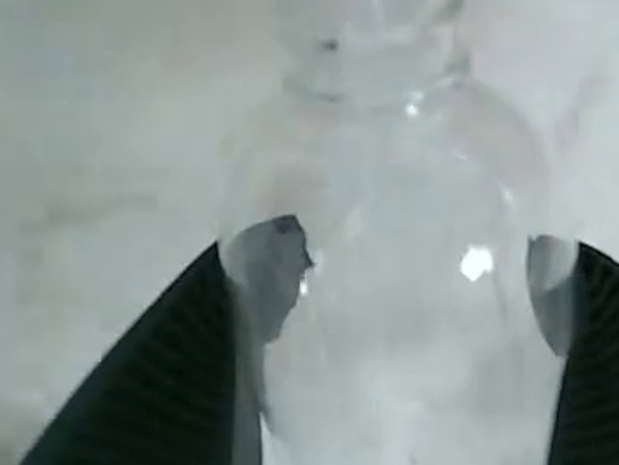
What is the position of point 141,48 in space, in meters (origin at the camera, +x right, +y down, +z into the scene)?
(-0.033, -0.036, 0.161)

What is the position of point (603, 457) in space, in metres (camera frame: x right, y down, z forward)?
(0.032, 0.025, 0.087)

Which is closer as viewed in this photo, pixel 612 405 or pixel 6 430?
pixel 612 405

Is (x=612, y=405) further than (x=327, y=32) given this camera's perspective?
No

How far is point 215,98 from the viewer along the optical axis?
0.163m

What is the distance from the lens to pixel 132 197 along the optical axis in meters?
0.169

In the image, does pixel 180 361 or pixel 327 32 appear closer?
pixel 180 361

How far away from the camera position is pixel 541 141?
164 mm

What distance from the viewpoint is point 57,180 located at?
16.8 cm

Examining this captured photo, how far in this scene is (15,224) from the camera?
0.171m

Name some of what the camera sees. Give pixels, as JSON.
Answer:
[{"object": "uncapped clear bottle", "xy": [376, 128]}]

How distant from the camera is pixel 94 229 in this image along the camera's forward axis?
17.1cm

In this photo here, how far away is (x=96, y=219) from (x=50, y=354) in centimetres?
3.1

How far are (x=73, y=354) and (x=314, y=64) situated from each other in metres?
0.079

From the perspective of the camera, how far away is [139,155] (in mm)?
166

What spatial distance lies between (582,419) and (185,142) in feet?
0.331

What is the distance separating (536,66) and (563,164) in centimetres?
2.2

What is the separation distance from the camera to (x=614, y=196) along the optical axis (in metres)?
0.166
